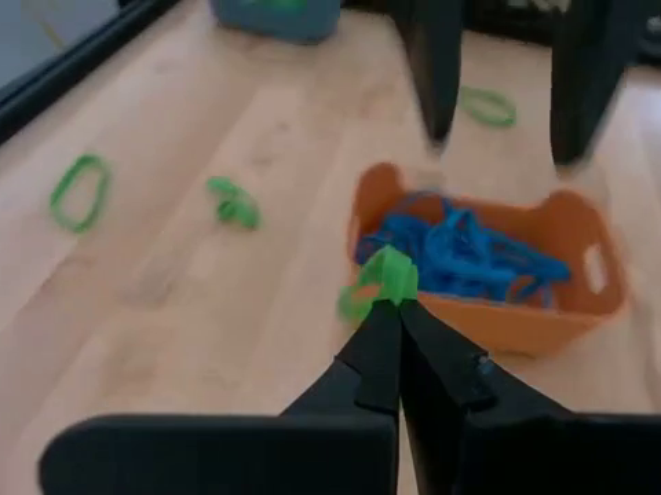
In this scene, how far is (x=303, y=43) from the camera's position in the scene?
49.9cm

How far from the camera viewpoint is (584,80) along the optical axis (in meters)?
0.118

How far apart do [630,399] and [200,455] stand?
29.4cm

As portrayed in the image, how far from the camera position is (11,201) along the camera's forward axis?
32.7 cm

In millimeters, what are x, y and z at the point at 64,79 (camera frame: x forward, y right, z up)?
(413, -239, 152)

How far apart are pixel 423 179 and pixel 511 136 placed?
11.5cm

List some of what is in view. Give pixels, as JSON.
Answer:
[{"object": "green rubber band", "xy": [380, 281]}]

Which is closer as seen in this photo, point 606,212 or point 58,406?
point 58,406

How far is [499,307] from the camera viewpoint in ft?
0.726

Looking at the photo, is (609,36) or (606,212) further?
(606,212)

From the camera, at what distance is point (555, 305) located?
0.924 ft

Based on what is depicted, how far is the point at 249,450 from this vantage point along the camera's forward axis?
0.035 metres

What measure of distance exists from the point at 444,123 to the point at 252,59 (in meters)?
0.404

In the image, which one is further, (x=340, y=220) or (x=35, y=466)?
(x=340, y=220)

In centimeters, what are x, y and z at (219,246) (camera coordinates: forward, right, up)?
(31.0, -7.5, 0.0)

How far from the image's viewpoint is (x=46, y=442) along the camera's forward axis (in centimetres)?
22.6

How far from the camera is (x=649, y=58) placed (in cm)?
51.5

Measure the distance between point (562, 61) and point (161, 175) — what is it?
296 mm
